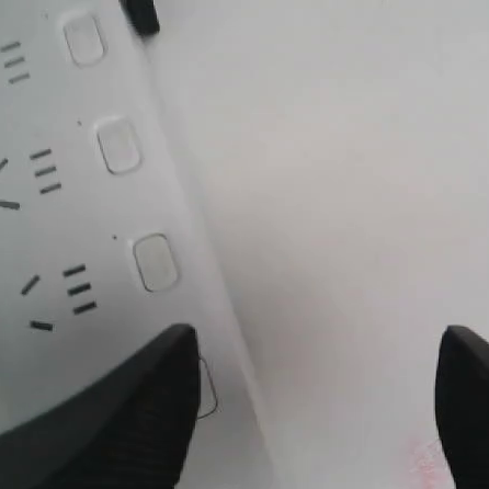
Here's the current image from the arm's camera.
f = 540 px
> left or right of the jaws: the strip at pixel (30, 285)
I'd say left.
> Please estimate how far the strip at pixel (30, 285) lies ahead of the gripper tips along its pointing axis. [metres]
0.058 metres more.
